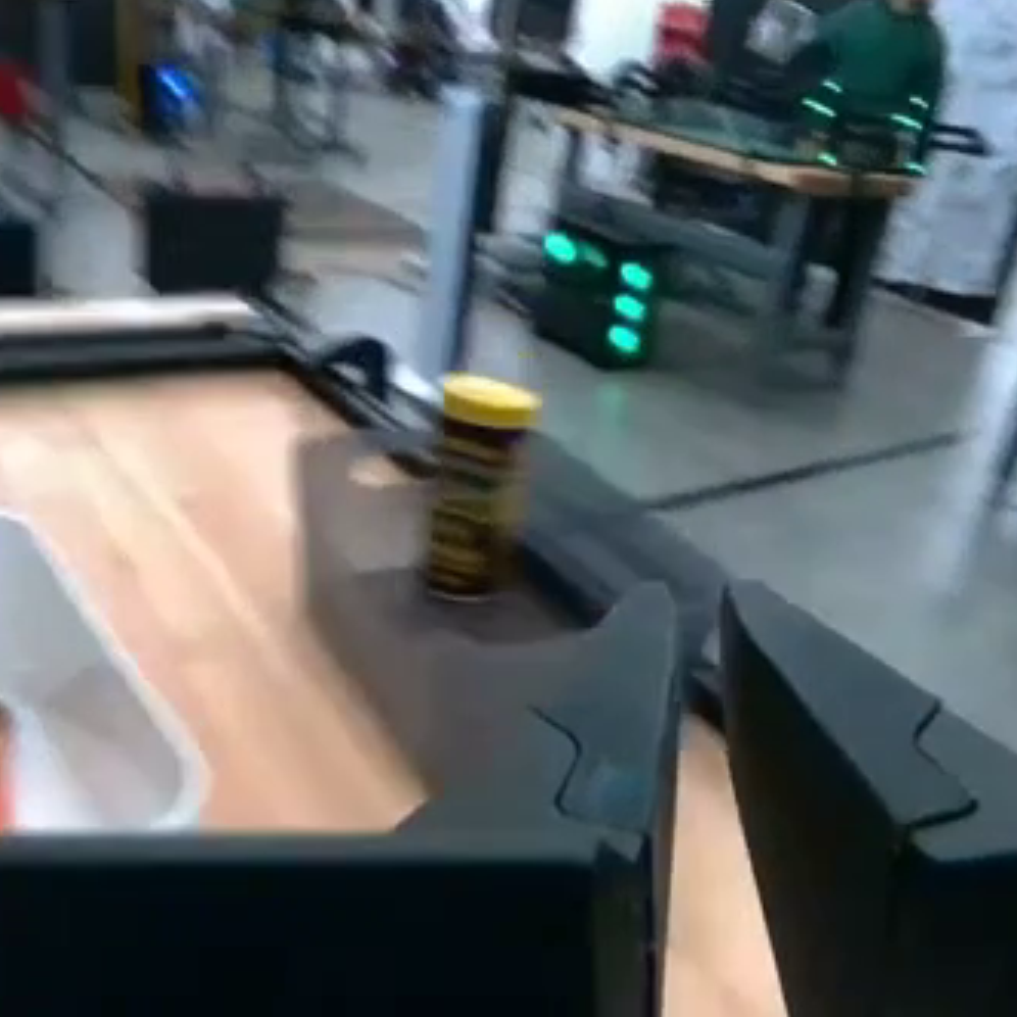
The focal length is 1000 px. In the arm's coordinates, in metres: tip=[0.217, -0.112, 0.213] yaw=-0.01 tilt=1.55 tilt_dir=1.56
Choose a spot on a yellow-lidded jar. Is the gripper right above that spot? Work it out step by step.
Yellow-lidded jar: pixel (479, 482)
Where the gripper would land: below the image
Error right in the image ≈ -0.043 m
Error up in the image ≈ 0.385 m
Image right, in the arm's axes = (cos(yaw), sin(yaw)) = (cos(-0.01), sin(-0.01)) = (1.000, -0.010)
Image up, in the arm's axes = (-sin(yaw), cos(yaw)) = (0.010, 1.000)
Move = error right × image right + error up × image up = -0.043 × (1.000, -0.010) + 0.385 × (0.010, 1.000) = (-0.039, 0.385) m
Target = tip + move = (0.217, -0.112) + (-0.039, 0.385) = (0.178, 0.273) m
Length of the move = √((-0.039)² + 0.385²) = 0.387 m
Lined up (within 0.02 m)? 0.387 ≥ 0.02, so no
